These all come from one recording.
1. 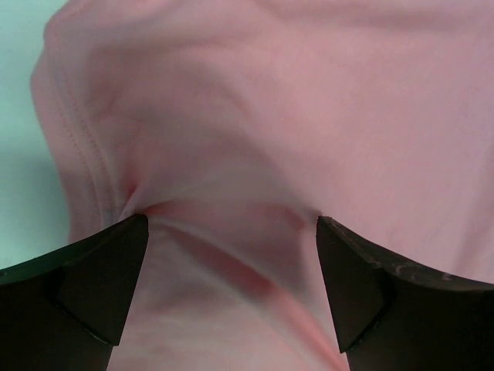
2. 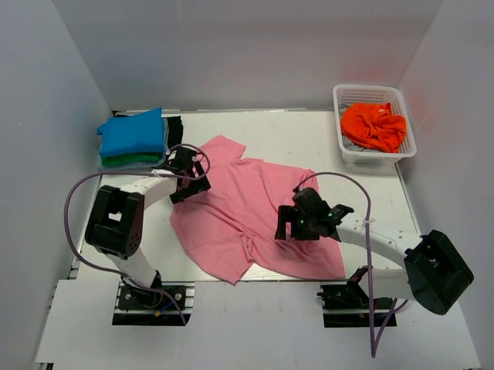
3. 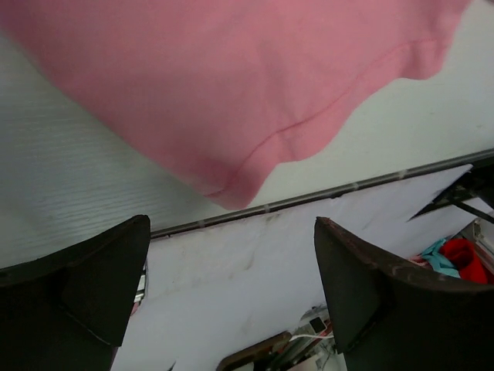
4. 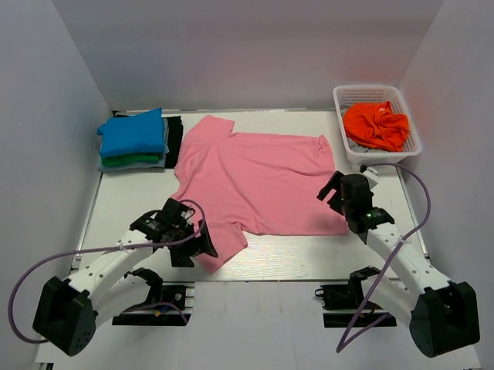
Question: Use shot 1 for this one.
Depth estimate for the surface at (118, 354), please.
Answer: 7.1 inches

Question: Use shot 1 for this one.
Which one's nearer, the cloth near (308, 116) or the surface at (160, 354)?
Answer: the cloth near (308, 116)

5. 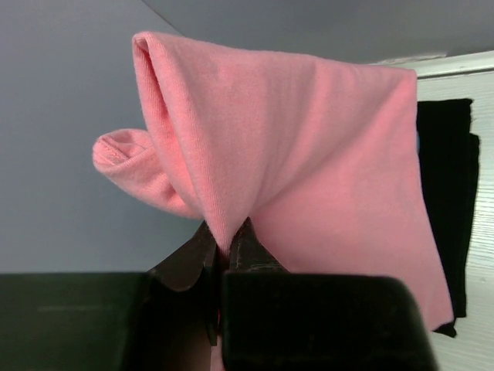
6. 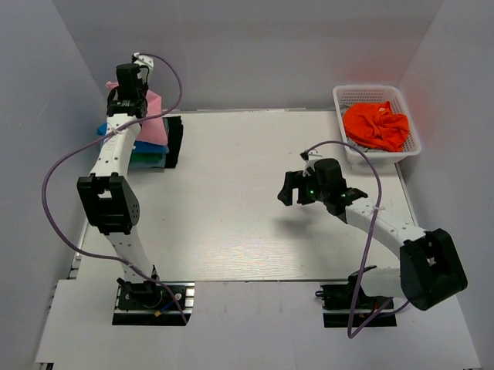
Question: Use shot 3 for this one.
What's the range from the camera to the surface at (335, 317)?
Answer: 4.5 inches

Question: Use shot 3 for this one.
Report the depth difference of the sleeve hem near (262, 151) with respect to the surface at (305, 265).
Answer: -7.7 inches

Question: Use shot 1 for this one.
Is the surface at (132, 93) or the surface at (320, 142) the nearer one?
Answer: the surface at (132, 93)

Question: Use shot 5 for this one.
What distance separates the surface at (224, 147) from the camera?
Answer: 4.6 inches

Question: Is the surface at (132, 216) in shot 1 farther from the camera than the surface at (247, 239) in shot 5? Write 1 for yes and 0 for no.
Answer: 1

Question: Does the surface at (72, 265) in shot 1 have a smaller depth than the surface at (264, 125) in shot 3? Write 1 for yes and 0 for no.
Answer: 1

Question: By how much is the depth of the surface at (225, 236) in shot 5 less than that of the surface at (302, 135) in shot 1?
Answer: 1.4 inches

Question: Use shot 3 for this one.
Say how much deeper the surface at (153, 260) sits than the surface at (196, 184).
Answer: 1.4 inches

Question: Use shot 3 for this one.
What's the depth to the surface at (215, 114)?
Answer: 5.7 inches

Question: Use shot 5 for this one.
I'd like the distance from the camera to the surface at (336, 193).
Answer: 6.5 inches

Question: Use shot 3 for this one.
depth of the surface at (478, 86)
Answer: 9.4 inches

